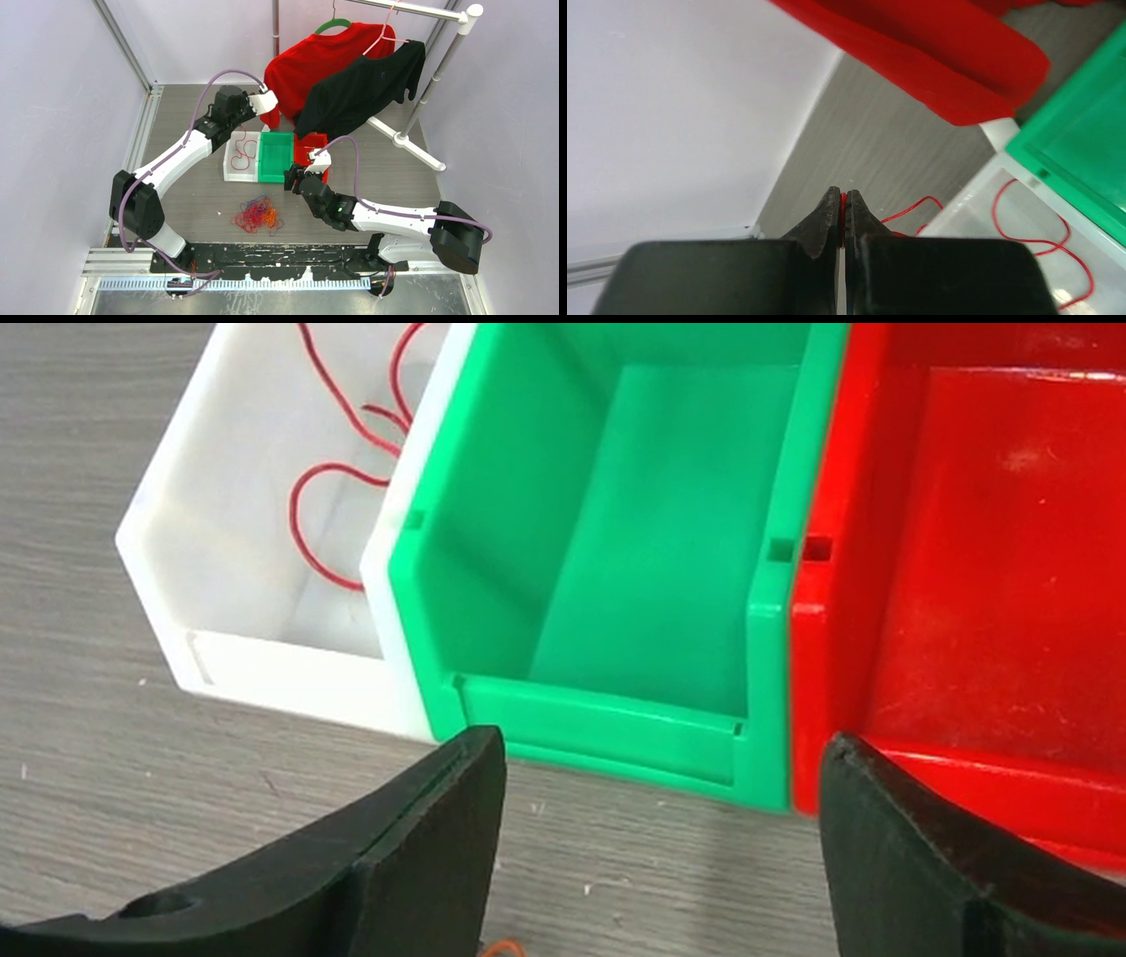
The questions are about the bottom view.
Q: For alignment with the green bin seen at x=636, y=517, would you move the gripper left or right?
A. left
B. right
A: A. left
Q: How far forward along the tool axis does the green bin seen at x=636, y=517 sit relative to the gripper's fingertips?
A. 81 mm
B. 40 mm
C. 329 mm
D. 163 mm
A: D. 163 mm
